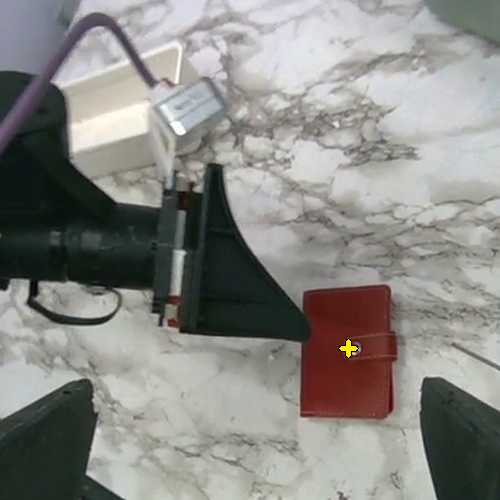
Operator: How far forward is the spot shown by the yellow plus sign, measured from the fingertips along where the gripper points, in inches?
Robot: 7.4
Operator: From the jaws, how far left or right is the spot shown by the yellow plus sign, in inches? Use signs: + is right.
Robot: 2.5
